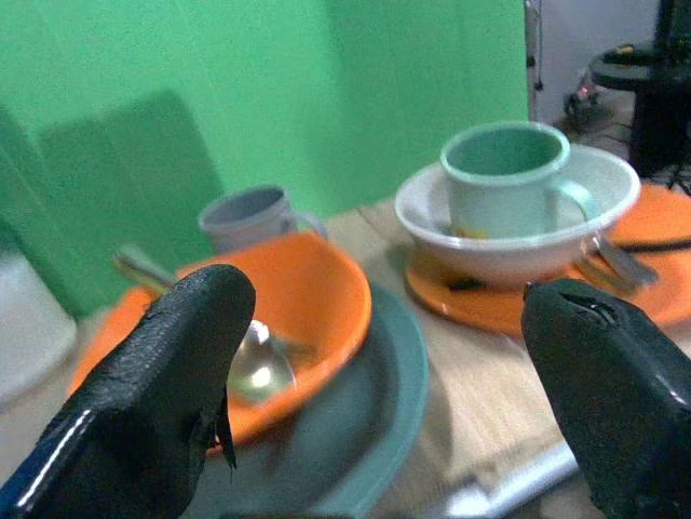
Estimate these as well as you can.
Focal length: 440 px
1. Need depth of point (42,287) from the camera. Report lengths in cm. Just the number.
38.7
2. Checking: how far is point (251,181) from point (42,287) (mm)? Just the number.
210
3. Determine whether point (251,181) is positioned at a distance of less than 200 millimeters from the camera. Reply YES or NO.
NO
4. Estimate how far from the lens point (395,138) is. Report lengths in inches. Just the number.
19.3
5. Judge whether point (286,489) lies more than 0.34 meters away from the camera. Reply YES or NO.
NO
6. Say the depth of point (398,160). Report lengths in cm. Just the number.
50.1
